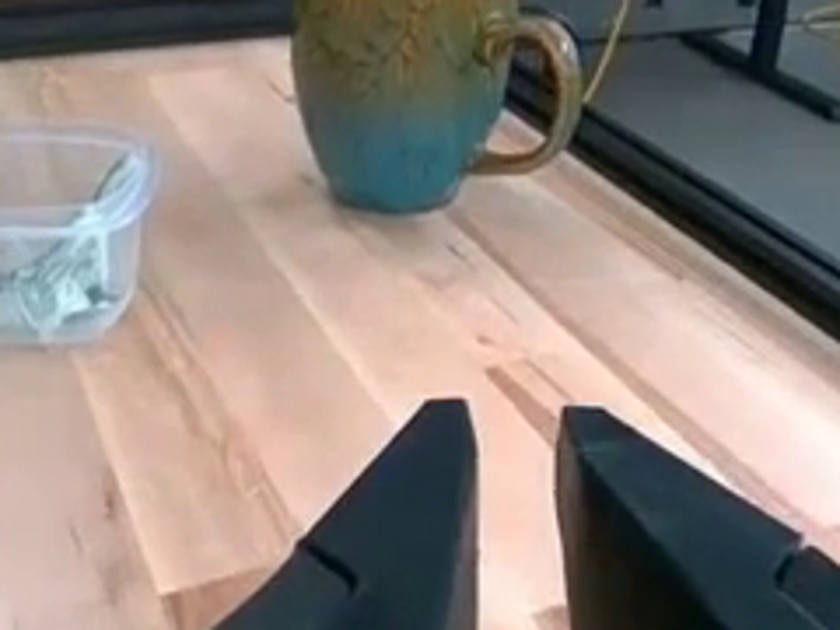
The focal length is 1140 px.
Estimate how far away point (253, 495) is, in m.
0.353
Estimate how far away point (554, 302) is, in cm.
47.0
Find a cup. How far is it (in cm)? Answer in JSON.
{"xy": [414, 26], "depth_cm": 46.4}
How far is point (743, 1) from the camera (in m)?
3.892
